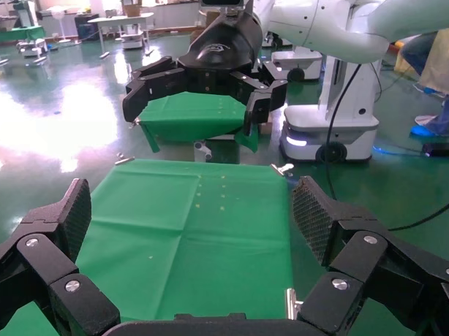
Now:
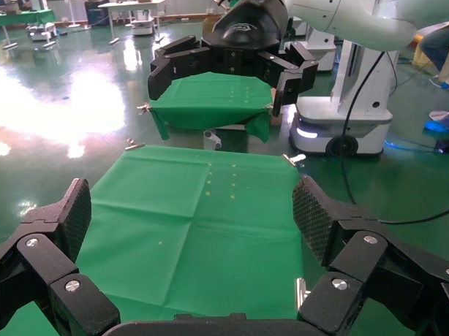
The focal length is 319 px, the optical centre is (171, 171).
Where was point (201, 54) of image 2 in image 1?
[176, 75]
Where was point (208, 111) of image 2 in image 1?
[198, 123]
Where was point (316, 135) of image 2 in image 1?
[305, 143]
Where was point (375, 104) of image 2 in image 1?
[361, 111]
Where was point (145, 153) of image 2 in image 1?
[135, 167]
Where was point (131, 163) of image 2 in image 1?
[121, 177]
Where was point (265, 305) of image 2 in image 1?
[256, 317]
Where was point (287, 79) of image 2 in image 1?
[257, 99]
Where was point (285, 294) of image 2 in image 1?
[276, 304]
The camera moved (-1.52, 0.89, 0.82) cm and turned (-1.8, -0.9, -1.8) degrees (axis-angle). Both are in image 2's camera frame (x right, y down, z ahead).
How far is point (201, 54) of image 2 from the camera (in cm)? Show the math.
Match in image 1: (176, 75)
Lens distortion: small
With the camera's turn undone = (176, 75) rotated by (1.8, 0.9, 1.8) degrees = (184, 64)
Shift in x = 184 - 201 = -17 px
Pixels from centre = 184 - 171 = 13 px
Depth = (focal length × move right - pixels from centre × move ahead) / shift = (319 × (-1.52) - 13 × 0.82) / (-17) = (-484.88 - 10.66) / (-17) = -495.54 / (-17) = 29.1 cm
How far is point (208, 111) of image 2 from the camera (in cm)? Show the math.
Match in image 1: (198, 123)
Lens distortion: small
With the camera's turn undone = (198, 123) rotated by (1.8, 0.9, 1.8) degrees = (205, 114)
Shift in x = 205 - 208 = -3 px, too small to triangulate
Depth ≈ 138.7 cm
